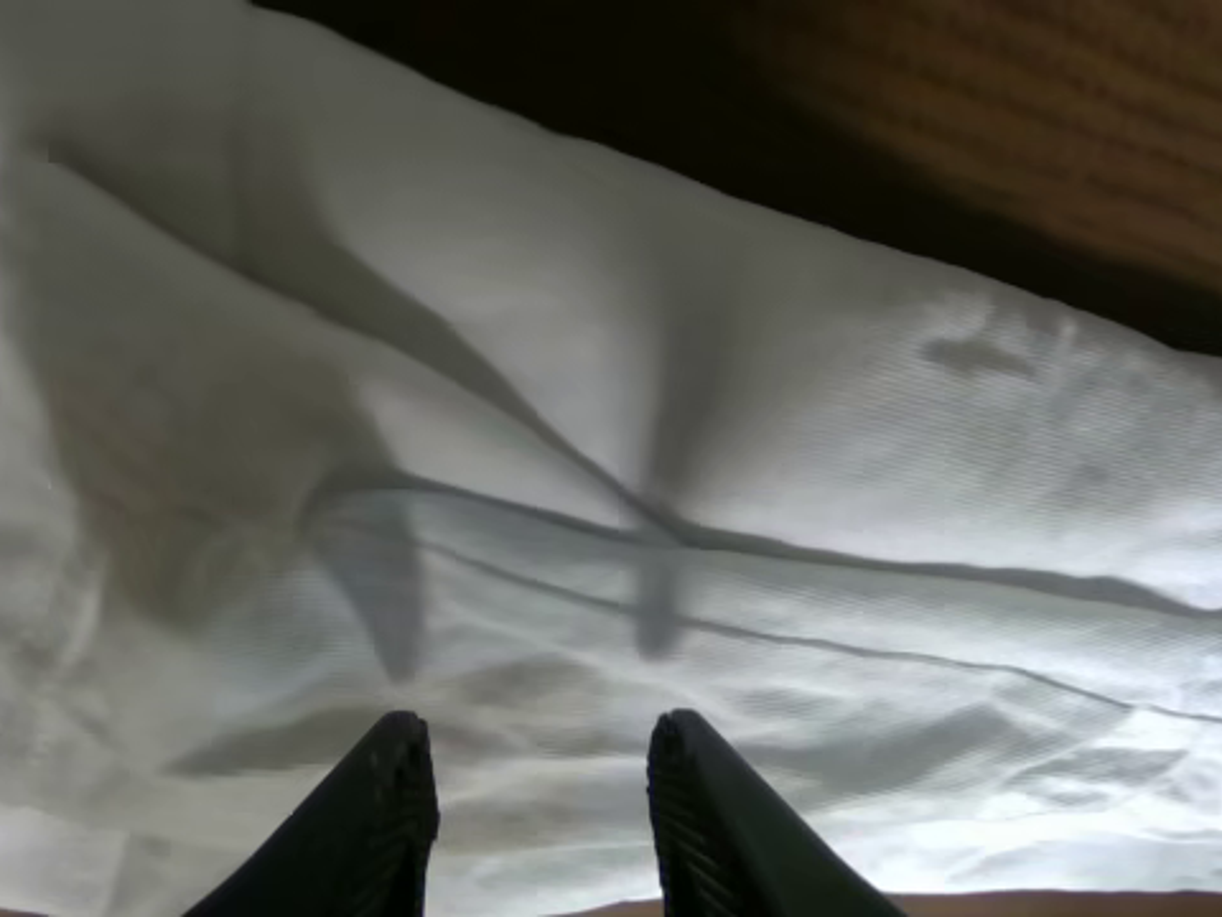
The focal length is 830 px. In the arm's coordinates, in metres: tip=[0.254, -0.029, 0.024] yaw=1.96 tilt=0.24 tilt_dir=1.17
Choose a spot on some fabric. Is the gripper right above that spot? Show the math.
Fabric: at (375, 411)
Spot straight below the gripper: (518, 658)
Offset right in the picture ≈ -0.014 m
Offset up in the picture ≈ 0.035 m
Picture right, in the arm's axes = (cos(yaw), sin(yaw)) = (cos(1.96), sin(1.96)) = (-0.379, 0.925)
Picture up, in the arm's axes = (-sin(yaw), cos(yaw)) = (-0.925, -0.379)
Move = offset right * picture right + offset up * picture up = -0.014 * (-0.379, 0.925) + 0.035 * (-0.925, -0.379) = (-0.027, -0.026) m
Target = tip + move = (0.254, -0.029) + (-0.027, -0.026) = (0.227, -0.055) m
Length of the move = sqrt((-0.027)^2 + (-0.026)^2) = 0.037 m
Lined up (within 0.02 m)? 0.037 >= 0.02, so no
